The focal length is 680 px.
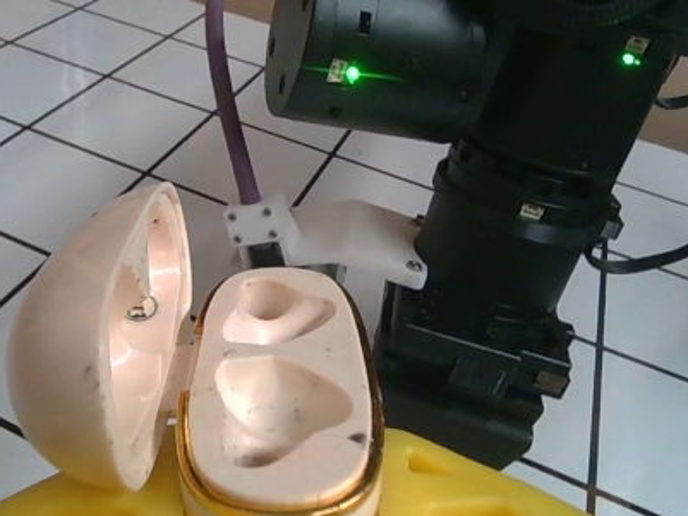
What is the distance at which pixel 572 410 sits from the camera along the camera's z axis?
1.208 feet

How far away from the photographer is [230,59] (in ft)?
1.963

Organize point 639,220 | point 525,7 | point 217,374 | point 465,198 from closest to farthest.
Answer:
point 217,374
point 525,7
point 465,198
point 639,220

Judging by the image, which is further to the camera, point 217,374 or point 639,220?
point 639,220

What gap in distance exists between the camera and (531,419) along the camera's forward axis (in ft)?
0.856

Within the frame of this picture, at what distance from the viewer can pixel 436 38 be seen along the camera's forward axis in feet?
0.631

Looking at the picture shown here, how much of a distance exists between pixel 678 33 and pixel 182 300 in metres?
0.178

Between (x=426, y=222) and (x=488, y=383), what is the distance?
62 mm

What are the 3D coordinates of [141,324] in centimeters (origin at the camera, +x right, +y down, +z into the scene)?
(-2.7, 0.9, 8.8)

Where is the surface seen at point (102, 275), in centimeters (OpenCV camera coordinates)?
(-2.5, 0.2, 6.7)

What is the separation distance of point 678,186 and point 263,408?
0.572 m

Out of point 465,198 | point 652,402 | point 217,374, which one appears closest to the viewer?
point 217,374

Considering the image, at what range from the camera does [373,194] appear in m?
0.480

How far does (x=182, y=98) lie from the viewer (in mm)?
529

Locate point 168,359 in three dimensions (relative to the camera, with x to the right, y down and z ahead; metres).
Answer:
(-0.023, 0.013, 0.088)

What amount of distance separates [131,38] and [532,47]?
0.478 metres

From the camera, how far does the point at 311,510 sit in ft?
0.212

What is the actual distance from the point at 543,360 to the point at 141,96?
39.8 cm

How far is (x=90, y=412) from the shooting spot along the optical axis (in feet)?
0.196

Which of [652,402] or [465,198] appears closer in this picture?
[465,198]

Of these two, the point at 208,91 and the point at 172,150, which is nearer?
the point at 172,150

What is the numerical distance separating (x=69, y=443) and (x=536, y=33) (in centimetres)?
19.1

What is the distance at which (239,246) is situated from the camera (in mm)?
249
